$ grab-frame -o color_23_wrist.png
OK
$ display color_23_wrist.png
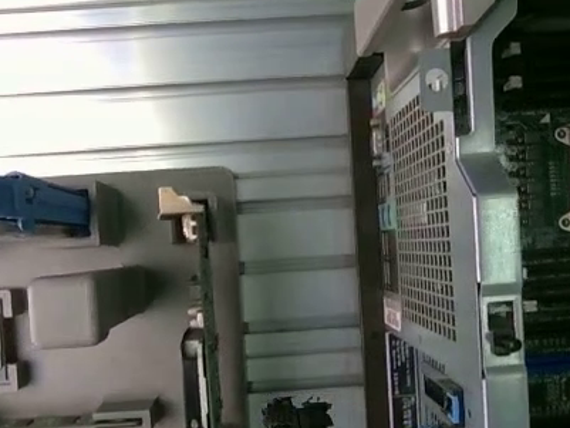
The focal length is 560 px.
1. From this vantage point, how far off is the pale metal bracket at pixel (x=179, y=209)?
The camera is separated from the pale metal bracket at pixel (x=179, y=209) by 24.2 cm.
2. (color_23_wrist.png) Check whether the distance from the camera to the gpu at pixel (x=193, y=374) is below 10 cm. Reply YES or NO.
NO
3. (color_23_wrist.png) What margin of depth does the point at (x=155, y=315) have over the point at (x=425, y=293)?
With the point at (x=425, y=293) set to zero depth, the point at (x=155, y=315) sits at 8.9 cm.
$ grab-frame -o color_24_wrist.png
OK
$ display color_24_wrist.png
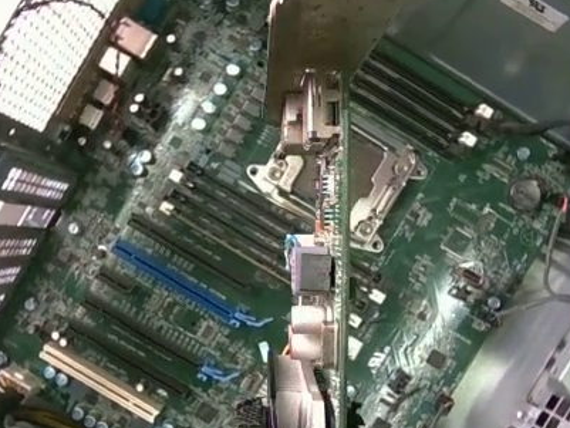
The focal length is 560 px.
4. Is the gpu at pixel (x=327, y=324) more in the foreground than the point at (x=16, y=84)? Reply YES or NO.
YES
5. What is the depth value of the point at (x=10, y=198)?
The depth of the point at (x=10, y=198) is 28.6 cm.
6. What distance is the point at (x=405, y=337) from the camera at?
The camera is separated from the point at (x=405, y=337) by 36.6 cm.
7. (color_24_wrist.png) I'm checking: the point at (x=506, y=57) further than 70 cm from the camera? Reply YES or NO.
NO
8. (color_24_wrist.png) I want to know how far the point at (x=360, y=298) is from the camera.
The camera is separated from the point at (x=360, y=298) by 36.0 cm.
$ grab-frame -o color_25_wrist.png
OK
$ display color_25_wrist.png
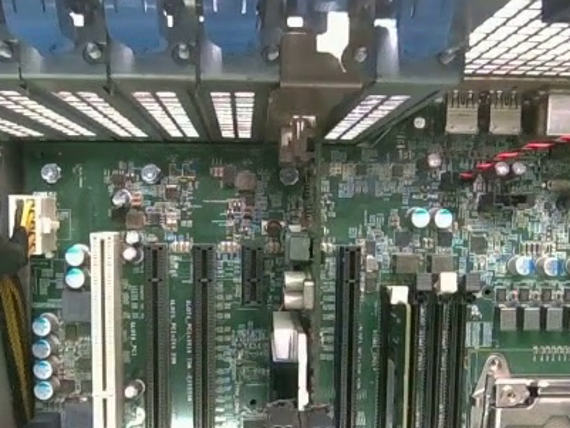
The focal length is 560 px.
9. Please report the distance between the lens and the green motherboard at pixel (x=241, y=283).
In camera coordinates, the green motherboard at pixel (x=241, y=283) has a depth of 23.7 cm.
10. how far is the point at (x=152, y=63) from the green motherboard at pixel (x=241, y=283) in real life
The point at (x=152, y=63) lies at a distance from the green motherboard at pixel (x=241, y=283) of about 12.5 cm.
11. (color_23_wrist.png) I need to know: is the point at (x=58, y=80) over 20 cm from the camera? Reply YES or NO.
YES
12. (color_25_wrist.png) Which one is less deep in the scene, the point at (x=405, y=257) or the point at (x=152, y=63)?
In the comparison between the point at (x=405, y=257) and the point at (x=152, y=63), the closer to the camera is the point at (x=152, y=63).
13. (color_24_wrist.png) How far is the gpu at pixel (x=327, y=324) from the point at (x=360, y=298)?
The straight-line distance between the gpu at pixel (x=327, y=324) and the point at (x=360, y=298) is 23.0 cm.
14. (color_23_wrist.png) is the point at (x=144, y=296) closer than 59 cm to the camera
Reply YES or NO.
YES
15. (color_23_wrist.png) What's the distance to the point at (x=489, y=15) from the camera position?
The camera's distance to the point at (x=489, y=15) comes out to 22.3 cm.
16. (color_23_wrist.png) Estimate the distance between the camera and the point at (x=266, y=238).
The estimated depth of the point at (x=266, y=238) from the camera is 36.6 cm.
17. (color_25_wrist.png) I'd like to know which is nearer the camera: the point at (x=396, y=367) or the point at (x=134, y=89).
Comparing the point at (x=396, y=367) and the point at (x=134, y=89), the smaller distance from the camera belongs to the point at (x=134, y=89).
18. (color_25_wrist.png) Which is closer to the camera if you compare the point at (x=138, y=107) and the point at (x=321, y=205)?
The nearer to the camera, of the point at (x=138, y=107) and the point at (x=321, y=205), is the point at (x=138, y=107).
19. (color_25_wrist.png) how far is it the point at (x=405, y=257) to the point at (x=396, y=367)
The segment joining the point at (x=405, y=257) and the point at (x=396, y=367) has a length of 4.7 cm.
